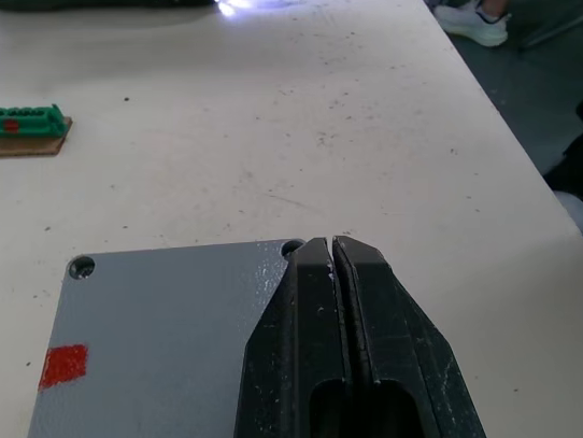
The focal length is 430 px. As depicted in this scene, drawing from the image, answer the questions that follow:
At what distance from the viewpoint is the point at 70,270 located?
12.1cm

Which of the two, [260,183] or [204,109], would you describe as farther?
[204,109]

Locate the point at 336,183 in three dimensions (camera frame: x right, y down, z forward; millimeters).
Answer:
(22, -17, 206)

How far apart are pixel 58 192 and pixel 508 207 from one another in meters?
0.215

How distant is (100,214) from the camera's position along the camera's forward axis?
0.194m

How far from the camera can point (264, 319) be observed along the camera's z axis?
0.070m

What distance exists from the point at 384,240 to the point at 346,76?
116 mm

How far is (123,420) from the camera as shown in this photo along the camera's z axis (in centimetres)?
9.7

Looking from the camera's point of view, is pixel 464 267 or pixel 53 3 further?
pixel 53 3

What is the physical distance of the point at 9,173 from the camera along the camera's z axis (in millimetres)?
208

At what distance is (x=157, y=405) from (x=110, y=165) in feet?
0.478

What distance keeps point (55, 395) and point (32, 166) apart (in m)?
0.149

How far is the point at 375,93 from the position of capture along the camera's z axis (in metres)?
0.246

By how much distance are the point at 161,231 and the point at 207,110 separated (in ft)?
0.266

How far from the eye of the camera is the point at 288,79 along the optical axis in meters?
0.252

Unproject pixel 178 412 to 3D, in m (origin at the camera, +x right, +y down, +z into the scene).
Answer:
(-0.026, 0.045, 0.098)

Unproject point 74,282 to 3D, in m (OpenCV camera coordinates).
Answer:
(-0.061, 0.018, 0.118)

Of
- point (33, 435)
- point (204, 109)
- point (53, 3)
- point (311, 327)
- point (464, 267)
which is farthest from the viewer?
point (53, 3)

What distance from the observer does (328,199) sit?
200mm

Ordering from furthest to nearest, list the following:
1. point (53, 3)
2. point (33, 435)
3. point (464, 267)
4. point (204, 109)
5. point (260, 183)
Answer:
point (53, 3) > point (204, 109) > point (260, 183) > point (464, 267) > point (33, 435)

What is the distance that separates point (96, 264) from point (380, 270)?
3.35 inches

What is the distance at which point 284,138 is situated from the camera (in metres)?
0.223

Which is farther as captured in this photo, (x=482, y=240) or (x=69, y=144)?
(x=69, y=144)
